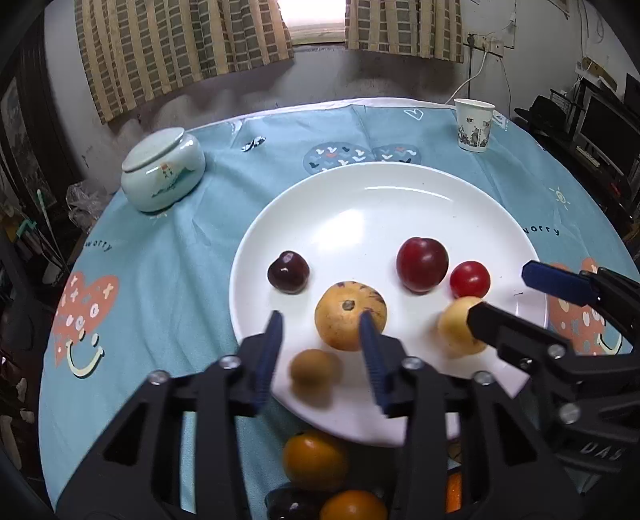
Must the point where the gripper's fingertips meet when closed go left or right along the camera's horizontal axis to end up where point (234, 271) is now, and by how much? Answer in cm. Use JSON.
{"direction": "left", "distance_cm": 6.4}

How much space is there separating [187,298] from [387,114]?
453 mm

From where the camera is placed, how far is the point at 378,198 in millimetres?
243

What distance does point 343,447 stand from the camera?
0.105 metres

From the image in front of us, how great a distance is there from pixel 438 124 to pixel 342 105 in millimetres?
202

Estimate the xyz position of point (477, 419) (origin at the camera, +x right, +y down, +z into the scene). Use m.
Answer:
(0.045, 0.047, 0.047)

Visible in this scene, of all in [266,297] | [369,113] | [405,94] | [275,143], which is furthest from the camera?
[405,94]

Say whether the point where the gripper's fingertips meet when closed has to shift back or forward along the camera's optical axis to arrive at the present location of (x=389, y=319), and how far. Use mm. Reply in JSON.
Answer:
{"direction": "forward", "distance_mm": 39}

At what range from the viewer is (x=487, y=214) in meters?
0.202

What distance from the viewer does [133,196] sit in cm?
25.9

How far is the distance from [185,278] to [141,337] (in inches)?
2.90

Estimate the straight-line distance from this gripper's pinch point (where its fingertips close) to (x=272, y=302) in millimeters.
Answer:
65

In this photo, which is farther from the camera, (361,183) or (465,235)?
(361,183)

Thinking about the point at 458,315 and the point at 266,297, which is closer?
the point at 458,315

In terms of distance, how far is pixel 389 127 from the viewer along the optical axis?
1.231ft

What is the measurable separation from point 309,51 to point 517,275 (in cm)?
96.3

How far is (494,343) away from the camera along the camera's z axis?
0.273 ft

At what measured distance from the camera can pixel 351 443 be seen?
11.9 cm

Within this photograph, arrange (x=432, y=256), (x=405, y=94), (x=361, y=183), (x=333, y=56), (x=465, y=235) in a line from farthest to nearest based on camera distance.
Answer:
(x=405, y=94)
(x=333, y=56)
(x=361, y=183)
(x=465, y=235)
(x=432, y=256)

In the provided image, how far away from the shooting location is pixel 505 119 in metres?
0.409

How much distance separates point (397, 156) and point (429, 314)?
0.237 m

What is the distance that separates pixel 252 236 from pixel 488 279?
0.630 feet

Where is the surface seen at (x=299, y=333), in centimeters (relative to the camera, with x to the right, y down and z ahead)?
(-1.4, 5.8, 17.0)

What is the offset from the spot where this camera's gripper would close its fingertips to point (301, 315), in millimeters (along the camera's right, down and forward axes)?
(-14, 11, 49)

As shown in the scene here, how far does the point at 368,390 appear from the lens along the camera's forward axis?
0.451ft

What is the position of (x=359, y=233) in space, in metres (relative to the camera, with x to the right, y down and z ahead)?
(0.036, -0.019, 0.225)

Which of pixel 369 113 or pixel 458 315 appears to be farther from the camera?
pixel 369 113
